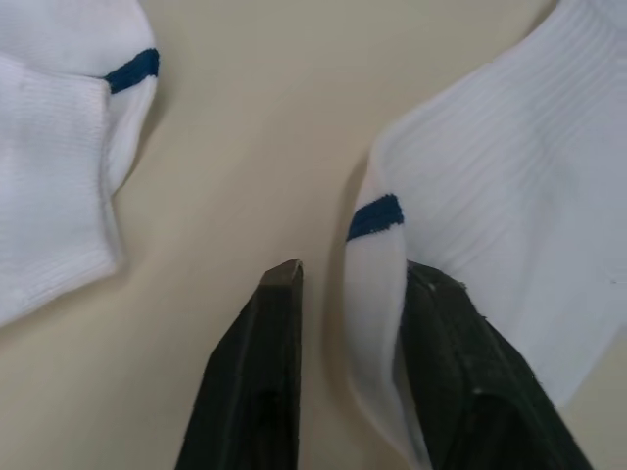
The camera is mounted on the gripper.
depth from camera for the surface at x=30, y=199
105 millimetres
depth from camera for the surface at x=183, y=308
99 millimetres
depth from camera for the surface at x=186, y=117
127 millimetres
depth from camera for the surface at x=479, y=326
65 millimetres
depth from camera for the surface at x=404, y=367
76 millimetres
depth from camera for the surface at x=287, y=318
70 millimetres
